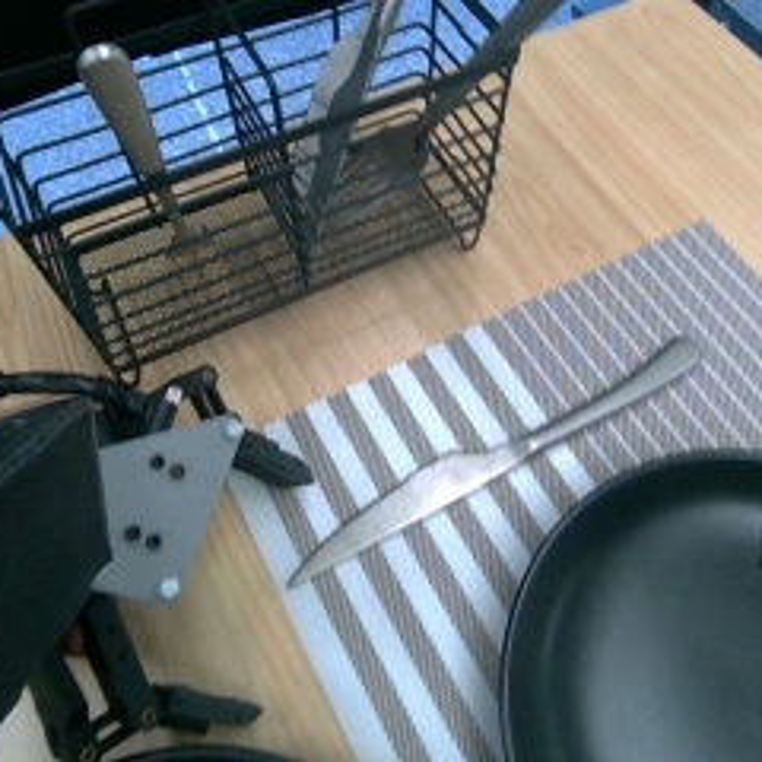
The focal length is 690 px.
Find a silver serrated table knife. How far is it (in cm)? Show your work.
Position in the image: (493, 461)
Edges: (311, 553), (697, 346)
Size in pixels = sqrt((697 - 311)^2 + (553 - 346)^2) = 438 px
Real size ≈ 21.8 cm
Depth = focal length * real size / size in pixels = 690 * 21.8 / 438 = 34.3 cm
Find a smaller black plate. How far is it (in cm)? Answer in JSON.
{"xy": [633, 636], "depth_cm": 28.1}
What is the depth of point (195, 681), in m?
0.28
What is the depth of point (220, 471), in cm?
21.2
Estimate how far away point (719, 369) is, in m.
0.35
